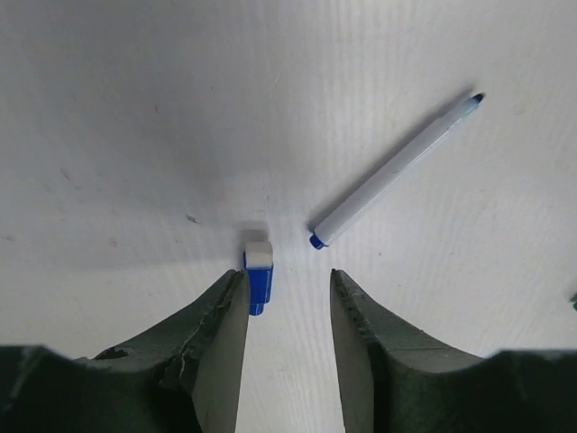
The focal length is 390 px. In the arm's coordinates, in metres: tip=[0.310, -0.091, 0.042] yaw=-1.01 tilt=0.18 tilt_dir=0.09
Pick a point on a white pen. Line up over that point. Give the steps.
White pen: pixel (368, 193)
Going straight down, the gripper lands at: (284, 223)
Error right in the picture ≈ 0.034 m
Error up in the picture ≈ 0.015 m
Picture right, in the arm's axes = (cos(yaw), sin(yaw)) = (cos(-1.01), sin(-1.01)) = (0.532, -0.847)
Picture up, in the arm's axes = (-sin(yaw), cos(yaw)) = (0.847, 0.532)
Move = error right * picture right + error up * picture up = 0.034 * (0.532, -0.847) + 0.015 * (0.847, 0.532) = (0.031, -0.021) m
Target = tip + move = (0.310, -0.091) + (0.031, -0.021) = (0.341, -0.112) m
Length of the move = sqrt(0.031^2 + (-0.021)^2) = 0.037 m
Lined up already (within 0.02 m)? 0.037 >= 0.02, so no
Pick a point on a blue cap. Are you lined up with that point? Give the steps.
Blue cap: pixel (315, 241)
Going straight down, the gripper lands at: (284, 223)
Error right in the picture ≈ 0.013 m
Error up in the picture ≈ -0.009 m
Picture right, in the arm's axes = (cos(yaw), sin(yaw)) = (cos(-1.01), sin(-1.01)) = (0.532, -0.847)
Picture up, in the arm's axes = (-sin(yaw), cos(yaw)) = (0.847, 0.532)
Move = error right * picture right + error up * picture up = 0.013 * (0.532, -0.847) + (-0.009) * (0.847, 0.532) = (-0.001, -0.016) m
Target = tip + move = (0.310, -0.091) + (-0.001, -0.016) = (0.309, -0.107) m
Length of the move = sqrt((-0.001)^2 + (-0.016)^2) = 0.016 m
Lined up (within 0.02 m)? 0.016 < 0.02, so yes
